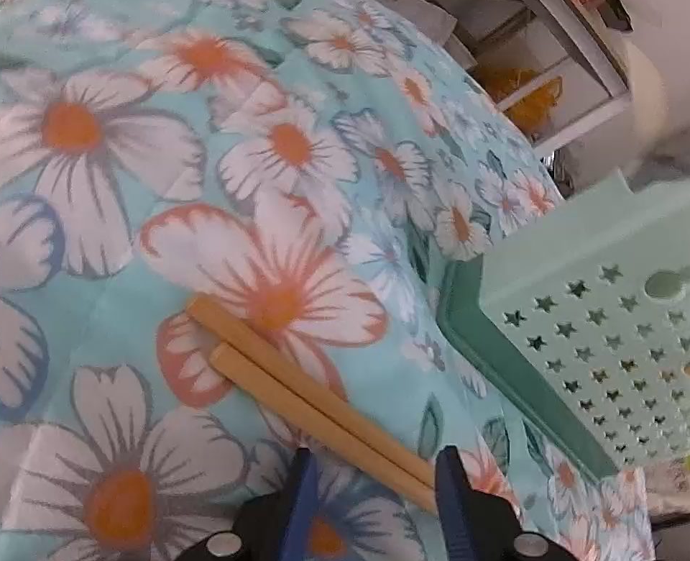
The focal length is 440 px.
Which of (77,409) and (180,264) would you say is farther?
(180,264)

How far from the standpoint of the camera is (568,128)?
0.818 meters

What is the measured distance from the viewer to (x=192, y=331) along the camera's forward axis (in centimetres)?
10.5

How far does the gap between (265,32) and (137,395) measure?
0.182 m

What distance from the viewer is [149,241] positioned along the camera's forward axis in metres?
0.103

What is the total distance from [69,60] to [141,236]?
72mm

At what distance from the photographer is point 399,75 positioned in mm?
269

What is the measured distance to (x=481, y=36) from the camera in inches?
66.42

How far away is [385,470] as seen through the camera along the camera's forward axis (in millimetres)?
118

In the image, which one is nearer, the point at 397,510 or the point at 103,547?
the point at 103,547

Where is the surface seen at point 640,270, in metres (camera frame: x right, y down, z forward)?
(0.116, -0.009, 0.148)

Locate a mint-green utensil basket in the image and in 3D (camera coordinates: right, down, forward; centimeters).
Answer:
[622, 318], at (12.0, 1.2, 16.5)

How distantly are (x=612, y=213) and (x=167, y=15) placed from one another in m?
0.204

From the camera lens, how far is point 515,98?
1.280 meters

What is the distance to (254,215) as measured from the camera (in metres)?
0.120

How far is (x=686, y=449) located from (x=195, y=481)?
0.276 meters

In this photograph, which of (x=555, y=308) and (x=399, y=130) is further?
(x=399, y=130)

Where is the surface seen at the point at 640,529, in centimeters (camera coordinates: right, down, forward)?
(23.0, 18.3, 24.6)

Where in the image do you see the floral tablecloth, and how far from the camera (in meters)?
(11,232), 0.081 meters
